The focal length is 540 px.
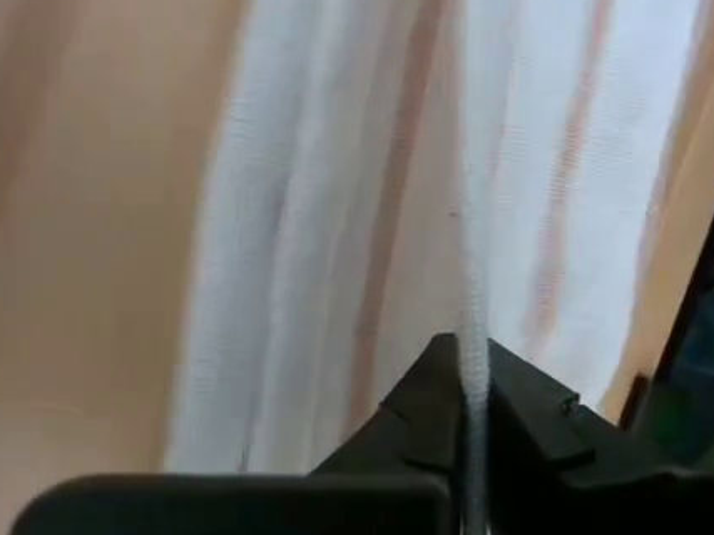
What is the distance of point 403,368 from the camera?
4.91 inches

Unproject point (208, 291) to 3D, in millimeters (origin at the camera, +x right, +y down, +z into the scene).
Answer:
(-25, 4, 94)

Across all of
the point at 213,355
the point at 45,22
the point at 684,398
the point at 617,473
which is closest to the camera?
the point at 617,473

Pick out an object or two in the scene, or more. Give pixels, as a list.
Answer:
- towel [467,281]

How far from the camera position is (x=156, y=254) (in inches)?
3.47

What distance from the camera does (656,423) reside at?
207mm

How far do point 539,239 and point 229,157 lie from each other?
0.088m

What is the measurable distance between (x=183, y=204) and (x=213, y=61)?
0.074 feet

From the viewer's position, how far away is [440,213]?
120 mm

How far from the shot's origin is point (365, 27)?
0.322 feet

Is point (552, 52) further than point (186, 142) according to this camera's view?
Yes

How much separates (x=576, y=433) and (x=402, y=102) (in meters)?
0.071

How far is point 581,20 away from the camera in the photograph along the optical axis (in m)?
0.132

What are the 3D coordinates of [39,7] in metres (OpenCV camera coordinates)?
(-0.040, -0.033, 0.072)

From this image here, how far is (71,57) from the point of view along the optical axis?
0.248ft

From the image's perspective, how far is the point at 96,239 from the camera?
8.3cm

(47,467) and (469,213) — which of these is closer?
(47,467)

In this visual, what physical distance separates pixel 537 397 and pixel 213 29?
0.072 metres
